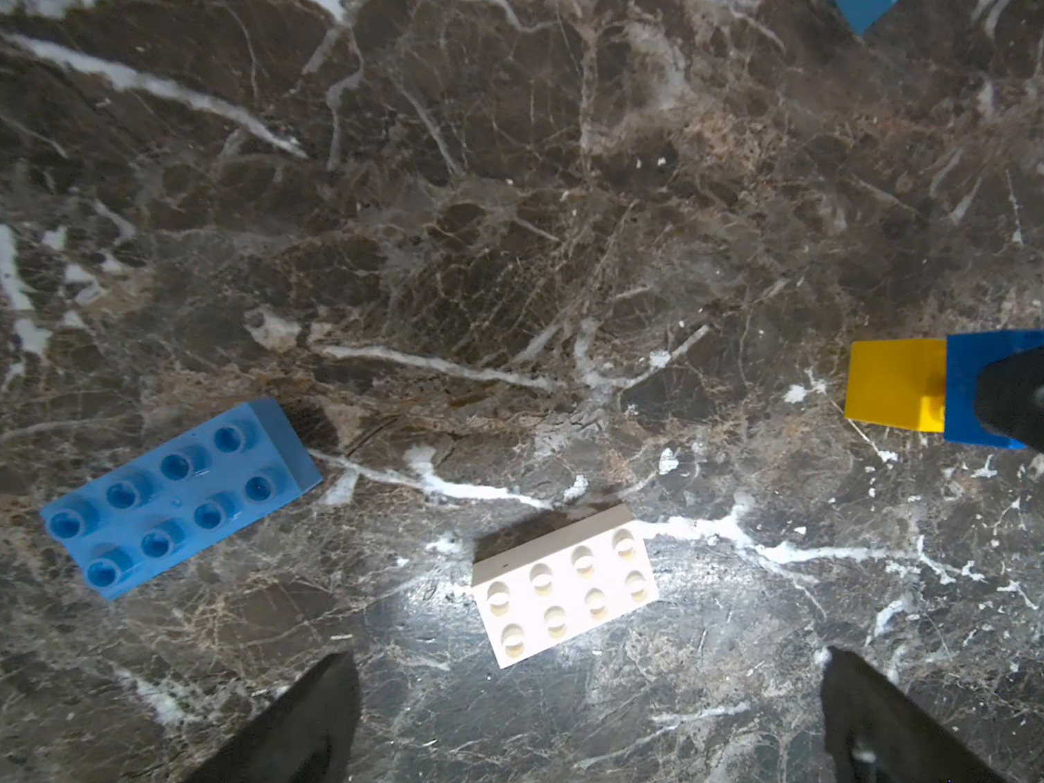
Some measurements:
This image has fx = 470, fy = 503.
Using depth, how far is the yellow brick near (x=897, y=372) from the white lego brick near (x=577, y=577), in metres?
Answer: The 3D distance between the yellow brick near (x=897, y=372) and the white lego brick near (x=577, y=577) comes to 0.142 m.
